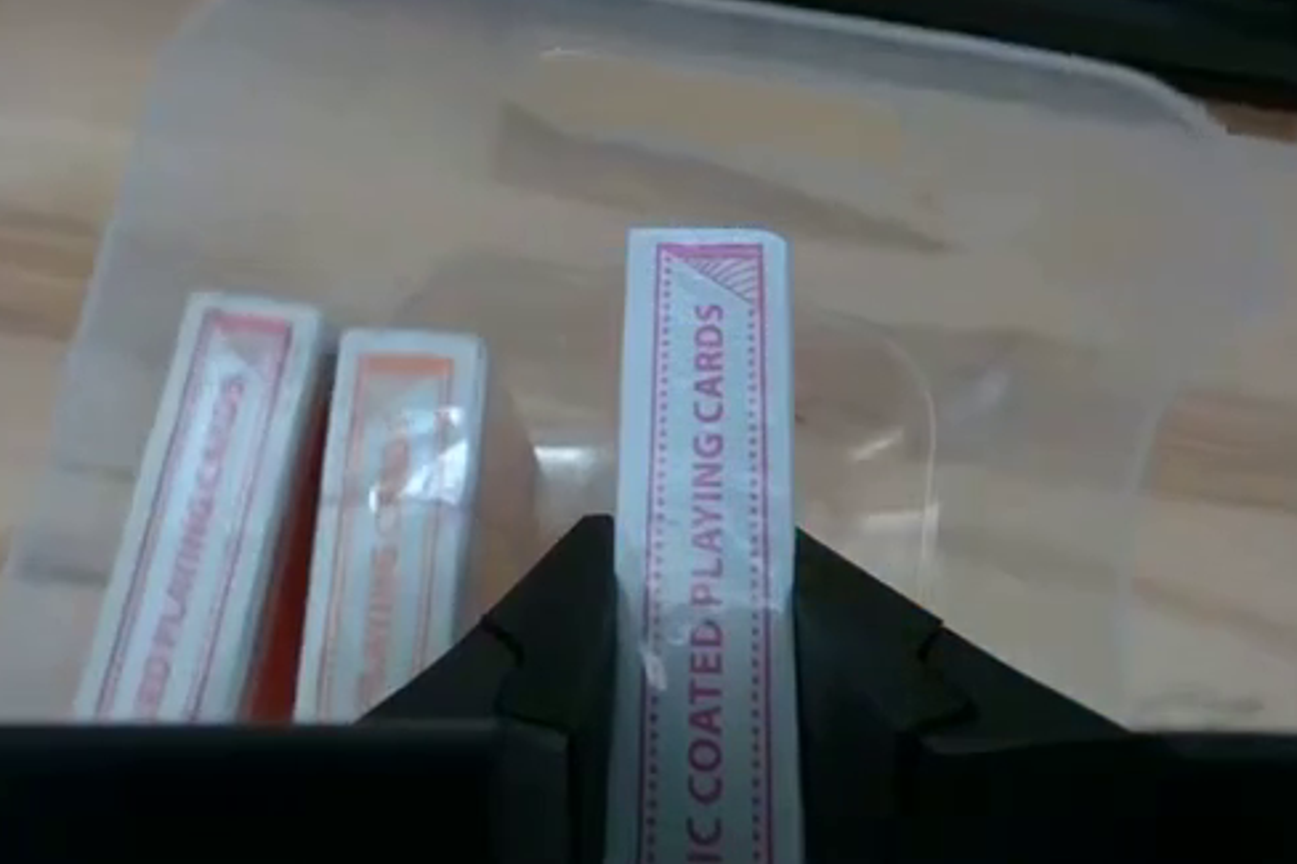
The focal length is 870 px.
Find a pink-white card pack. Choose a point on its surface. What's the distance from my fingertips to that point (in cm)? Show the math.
Where the fingertips would meet: pixel (690, 554), depth ~ 10.9 cm
Pink-white card pack: pixel (705, 822), depth ~ 8.0 cm
Forward = object depth - fingertip depth = 8.0 - 10.9 = -2.9 cm
Right of the fingertips ~ -0.1 cm
Down from the fingertips ~ 2.0 cm
Total distance = sqrt(forward**2 + right**2 + down**2) = sqrt((-2.9)**2 + (-0.1)**2 + 2.0**2) = 3.5 cm
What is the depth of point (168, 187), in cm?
19.1
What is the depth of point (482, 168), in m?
0.194
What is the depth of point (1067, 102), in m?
0.201
